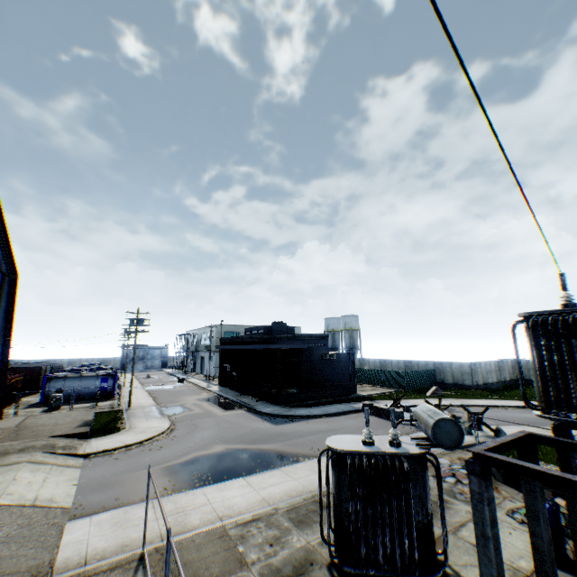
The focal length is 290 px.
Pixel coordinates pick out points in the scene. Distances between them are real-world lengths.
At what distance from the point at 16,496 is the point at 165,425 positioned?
441 inches

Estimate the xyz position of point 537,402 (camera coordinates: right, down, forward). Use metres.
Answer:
(6.99, 3.20, 8.09)

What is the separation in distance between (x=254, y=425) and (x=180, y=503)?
11821 mm

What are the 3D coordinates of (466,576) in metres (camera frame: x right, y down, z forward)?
(4.50, 7.27, 7.29)

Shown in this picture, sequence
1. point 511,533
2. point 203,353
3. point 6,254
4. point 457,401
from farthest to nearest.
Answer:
1. point 203,353
2. point 457,401
3. point 6,254
4. point 511,533

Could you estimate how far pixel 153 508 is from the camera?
34.7ft

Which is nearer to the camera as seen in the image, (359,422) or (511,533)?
(511,533)

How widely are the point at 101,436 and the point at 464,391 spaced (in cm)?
3686

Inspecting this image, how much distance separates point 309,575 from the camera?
7.38 metres

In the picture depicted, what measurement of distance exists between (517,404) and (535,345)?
27117 millimetres

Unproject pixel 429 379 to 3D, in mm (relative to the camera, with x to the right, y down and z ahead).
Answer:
(19379, 12445, 39625)

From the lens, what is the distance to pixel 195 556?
8094 millimetres

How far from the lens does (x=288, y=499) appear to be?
436 inches

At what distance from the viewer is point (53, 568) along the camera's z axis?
7.26 meters

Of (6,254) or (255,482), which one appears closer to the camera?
(255,482)

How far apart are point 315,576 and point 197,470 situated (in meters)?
8.81

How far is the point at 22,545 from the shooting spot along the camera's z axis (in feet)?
27.2

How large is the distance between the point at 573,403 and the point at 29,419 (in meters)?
31.5

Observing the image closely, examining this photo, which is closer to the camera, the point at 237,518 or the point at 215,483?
the point at 237,518

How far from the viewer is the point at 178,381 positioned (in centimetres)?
4909

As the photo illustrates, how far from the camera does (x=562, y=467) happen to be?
781 centimetres

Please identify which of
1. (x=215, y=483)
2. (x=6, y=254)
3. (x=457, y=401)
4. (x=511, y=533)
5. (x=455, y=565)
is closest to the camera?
(x=455, y=565)

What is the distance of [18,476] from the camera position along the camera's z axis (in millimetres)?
12227
